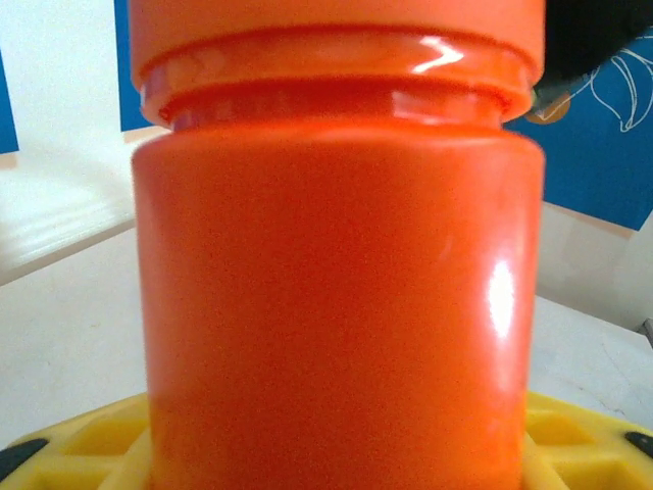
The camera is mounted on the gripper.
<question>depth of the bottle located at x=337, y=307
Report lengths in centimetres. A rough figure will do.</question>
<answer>5 centimetres.</answer>
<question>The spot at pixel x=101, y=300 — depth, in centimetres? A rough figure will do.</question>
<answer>42 centimetres.</answer>
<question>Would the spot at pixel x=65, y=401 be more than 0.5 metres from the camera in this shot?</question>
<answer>Nope.</answer>
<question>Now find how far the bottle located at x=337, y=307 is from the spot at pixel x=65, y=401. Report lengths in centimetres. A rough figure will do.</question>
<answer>36 centimetres.</answer>
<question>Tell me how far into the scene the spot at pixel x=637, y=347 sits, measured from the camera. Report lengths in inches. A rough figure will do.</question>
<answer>21 inches.</answer>
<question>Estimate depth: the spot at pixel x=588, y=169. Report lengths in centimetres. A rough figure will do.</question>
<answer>57 centimetres.</answer>
